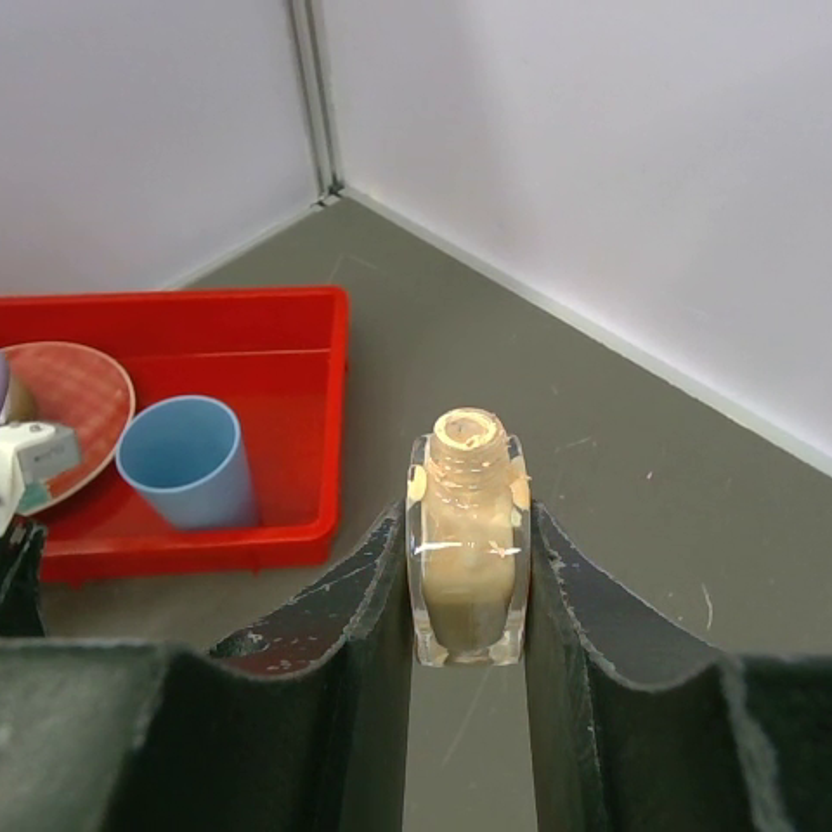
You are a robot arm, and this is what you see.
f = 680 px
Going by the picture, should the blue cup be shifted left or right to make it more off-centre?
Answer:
left
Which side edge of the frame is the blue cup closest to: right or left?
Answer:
left
